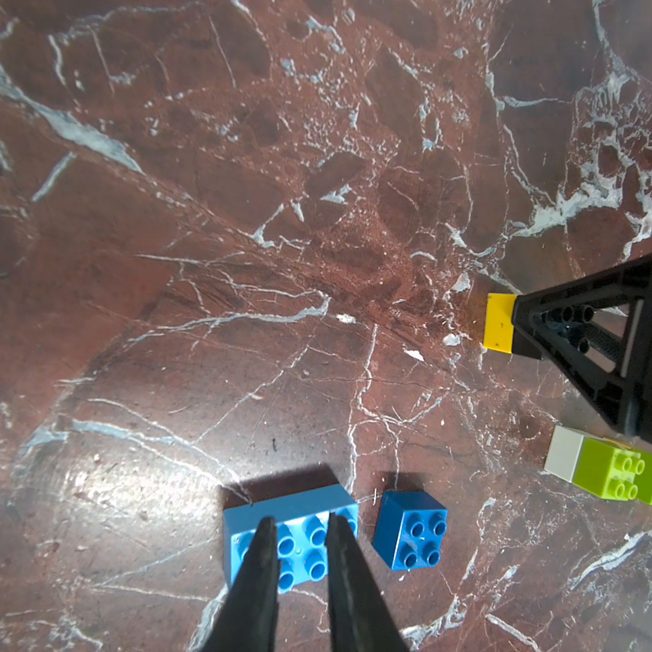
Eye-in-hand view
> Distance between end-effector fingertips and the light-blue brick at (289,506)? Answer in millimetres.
The fingertips are 88 millimetres from the light-blue brick at (289,506).
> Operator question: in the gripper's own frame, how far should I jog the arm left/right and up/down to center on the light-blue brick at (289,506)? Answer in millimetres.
To line the gripper up with the light-blue brick at (289,506) in its own frame, it should move 5 millimetres left and 65 millimetres down.
